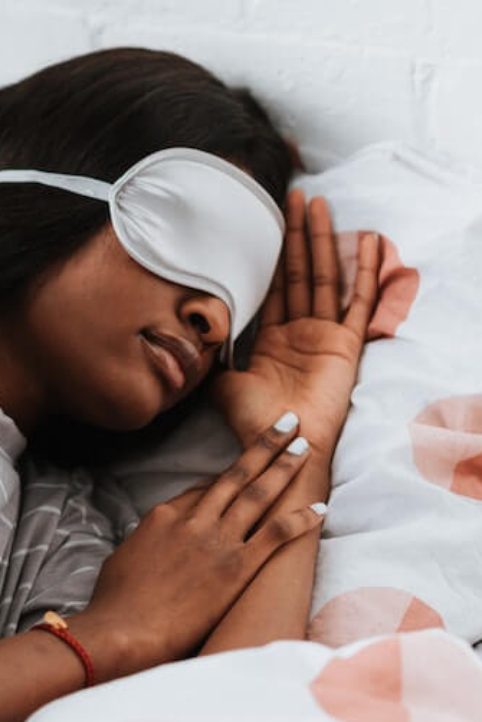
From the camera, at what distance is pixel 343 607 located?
1.01m

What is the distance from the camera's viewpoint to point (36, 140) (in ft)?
3.72

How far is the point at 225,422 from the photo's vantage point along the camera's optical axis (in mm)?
1211

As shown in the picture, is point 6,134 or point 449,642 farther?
point 6,134

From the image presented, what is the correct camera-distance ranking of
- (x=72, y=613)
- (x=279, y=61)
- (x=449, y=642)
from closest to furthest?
(x=449, y=642)
(x=72, y=613)
(x=279, y=61)

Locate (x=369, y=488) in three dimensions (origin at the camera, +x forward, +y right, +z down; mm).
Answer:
(1078, 99, 98)

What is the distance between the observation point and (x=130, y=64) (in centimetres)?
118

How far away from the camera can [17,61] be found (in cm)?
139

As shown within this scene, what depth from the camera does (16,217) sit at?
1105 mm

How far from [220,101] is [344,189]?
15 cm

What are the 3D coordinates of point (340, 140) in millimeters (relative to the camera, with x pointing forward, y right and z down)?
(1310, 94, -209)

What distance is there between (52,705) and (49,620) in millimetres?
143

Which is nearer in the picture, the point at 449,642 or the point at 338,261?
the point at 449,642

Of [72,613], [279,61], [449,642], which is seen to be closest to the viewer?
[449,642]

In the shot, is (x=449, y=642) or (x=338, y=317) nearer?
(x=449, y=642)

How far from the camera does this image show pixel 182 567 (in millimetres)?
1038

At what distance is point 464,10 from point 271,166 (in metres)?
0.21

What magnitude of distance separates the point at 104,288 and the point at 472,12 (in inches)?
15.8

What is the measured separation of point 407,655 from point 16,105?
60 centimetres

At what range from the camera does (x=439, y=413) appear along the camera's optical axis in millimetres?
1111

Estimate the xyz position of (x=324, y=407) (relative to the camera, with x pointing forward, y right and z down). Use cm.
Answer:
(115, 7, 4)

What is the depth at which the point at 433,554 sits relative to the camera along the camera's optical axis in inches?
40.8

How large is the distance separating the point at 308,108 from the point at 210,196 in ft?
0.73
